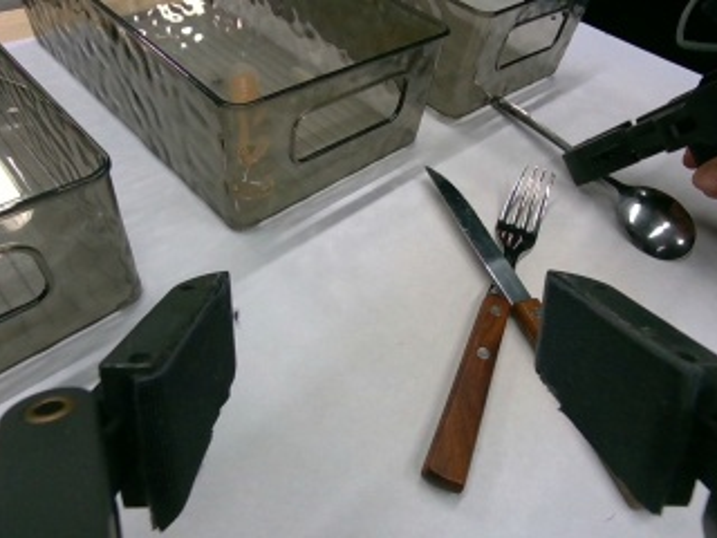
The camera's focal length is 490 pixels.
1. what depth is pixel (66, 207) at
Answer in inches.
roughly 6.4 inches
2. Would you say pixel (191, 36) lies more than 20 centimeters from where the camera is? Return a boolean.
true
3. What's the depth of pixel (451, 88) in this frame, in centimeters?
roughly 33.6 centimeters
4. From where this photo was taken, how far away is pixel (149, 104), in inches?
roughly 10.2 inches
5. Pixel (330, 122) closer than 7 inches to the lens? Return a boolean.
false
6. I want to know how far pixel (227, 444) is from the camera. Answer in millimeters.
roughly 187 millimeters
